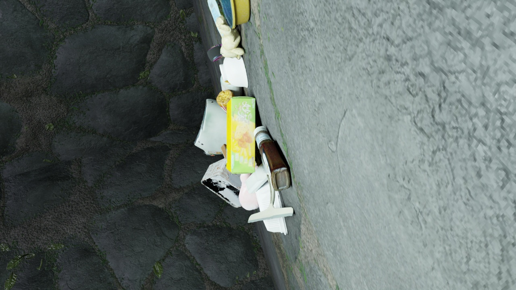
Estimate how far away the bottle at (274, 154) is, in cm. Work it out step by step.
Opposite edges: (259, 126), (285, 189)
Real size across the view: about 16.2 cm
Size in the image = sqrt((285 - 259)^2 + (189 - 126)^2) = 68 px
Focal length: about 370 px
Distance = focal length * real size / size in the image = 370 * 16.2 / 68 = 88.1 cm
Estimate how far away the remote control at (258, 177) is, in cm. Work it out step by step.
Opposite edges: (246, 188), (265, 171)
Real size across the view: about 7.6 cm
Size in the image = sqrt((265 - 246)^2 + (188 - 171)^2) = 25 px
Distance = focal length * real size / size in the image = 370 * 7.6 / 25 = 112.5 cm
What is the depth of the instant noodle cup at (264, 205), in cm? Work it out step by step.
Opposite edges: (266, 183), (277, 233)
Real size across the view: about 15.8 cm
Size in the image = sqrt((277 - 266)^2 + (233 - 183)^2) = 51 px
Distance = focal length * real size / size in the image = 370 * 15.8 / 51 = 114.6 cm
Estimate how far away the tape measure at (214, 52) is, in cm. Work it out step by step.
Opposite edges: (207, 52), (220, 47)
Real size across the view: about 4.6 cm
Size in the image = sqrt((220 - 207)^2 + (52 - 47)^2) = 14 px
Distance = focal length * real size / size in the image = 370 * 4.6 / 14 = 121.6 cm
